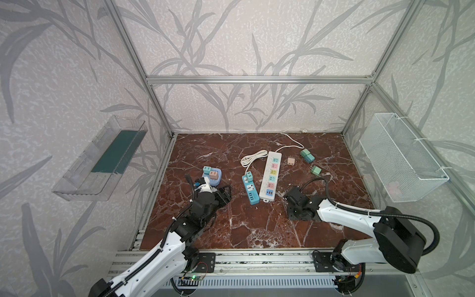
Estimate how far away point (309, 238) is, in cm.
82.3
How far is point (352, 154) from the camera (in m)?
1.191
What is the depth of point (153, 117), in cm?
108.8
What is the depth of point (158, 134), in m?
1.160
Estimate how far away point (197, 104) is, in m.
1.122
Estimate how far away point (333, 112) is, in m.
1.177
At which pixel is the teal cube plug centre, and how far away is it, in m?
(206, 169), 0.972 m
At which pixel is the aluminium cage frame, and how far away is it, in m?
(149, 80), 0.964 m
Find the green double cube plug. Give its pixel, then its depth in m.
(307, 156), 1.090 m
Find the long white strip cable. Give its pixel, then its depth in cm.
(281, 133), 123.1 cm
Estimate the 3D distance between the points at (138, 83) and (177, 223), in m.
0.760
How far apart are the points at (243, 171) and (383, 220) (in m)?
0.694
